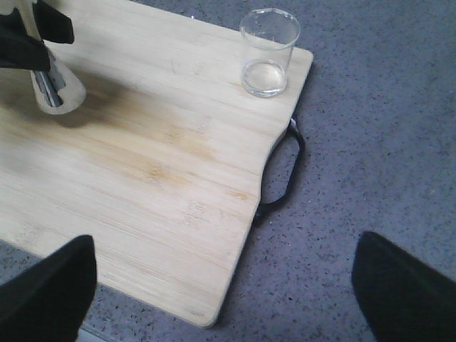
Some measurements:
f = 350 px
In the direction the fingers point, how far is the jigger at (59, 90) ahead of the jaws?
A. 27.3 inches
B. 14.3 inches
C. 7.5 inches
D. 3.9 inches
C.
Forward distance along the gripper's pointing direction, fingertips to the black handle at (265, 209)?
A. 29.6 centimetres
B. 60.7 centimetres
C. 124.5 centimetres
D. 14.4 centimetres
D.
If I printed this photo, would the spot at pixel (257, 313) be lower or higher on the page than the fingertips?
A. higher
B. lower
B.
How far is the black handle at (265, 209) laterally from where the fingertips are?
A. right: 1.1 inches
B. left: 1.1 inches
A.
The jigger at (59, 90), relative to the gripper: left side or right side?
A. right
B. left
B.
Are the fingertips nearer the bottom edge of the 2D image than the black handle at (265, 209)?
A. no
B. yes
B.
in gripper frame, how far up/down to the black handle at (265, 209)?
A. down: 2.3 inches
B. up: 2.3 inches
A.
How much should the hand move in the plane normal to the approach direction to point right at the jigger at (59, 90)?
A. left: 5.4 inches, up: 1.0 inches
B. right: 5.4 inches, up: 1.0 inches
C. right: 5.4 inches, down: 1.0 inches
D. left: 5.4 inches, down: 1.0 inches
A.
